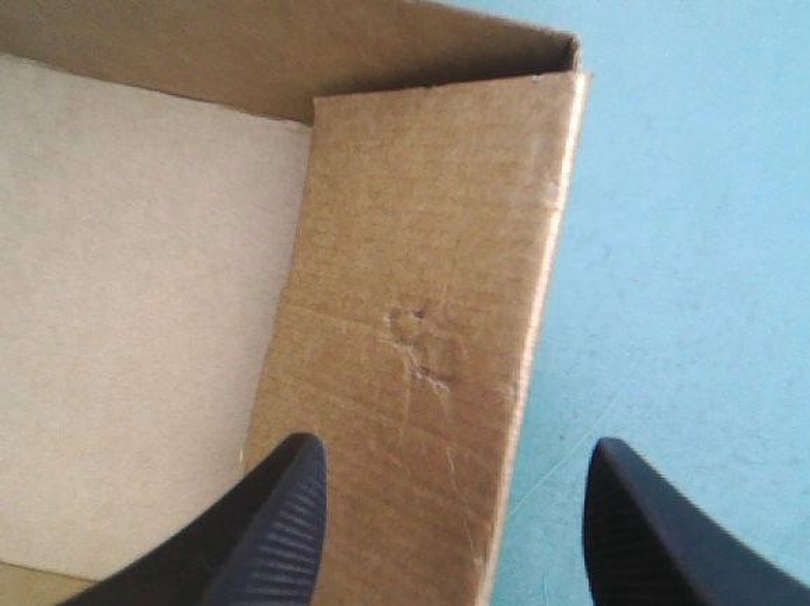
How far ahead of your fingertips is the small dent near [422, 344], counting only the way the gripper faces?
That'd be 6.2 cm.

